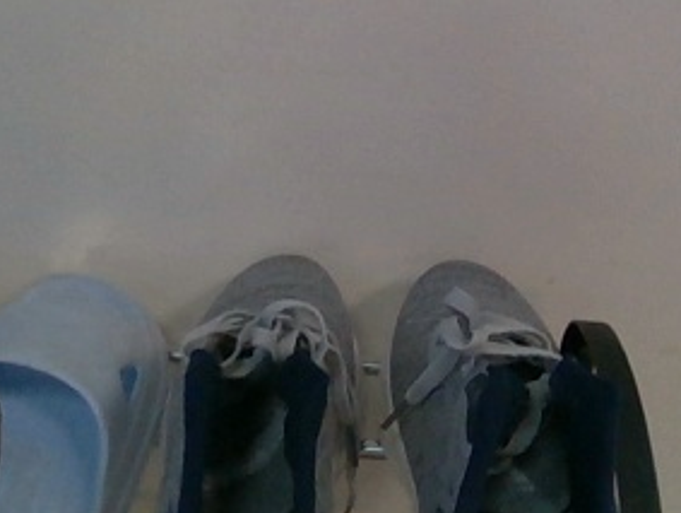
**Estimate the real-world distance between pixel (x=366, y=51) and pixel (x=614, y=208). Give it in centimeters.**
~15.4 centimeters

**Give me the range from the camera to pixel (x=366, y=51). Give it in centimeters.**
~45.7 centimeters

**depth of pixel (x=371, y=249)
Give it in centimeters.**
~51.7 centimeters

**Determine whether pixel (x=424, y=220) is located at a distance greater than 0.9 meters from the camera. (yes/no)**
no

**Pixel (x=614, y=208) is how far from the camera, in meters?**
~0.498 meters

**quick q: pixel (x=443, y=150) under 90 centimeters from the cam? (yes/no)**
yes

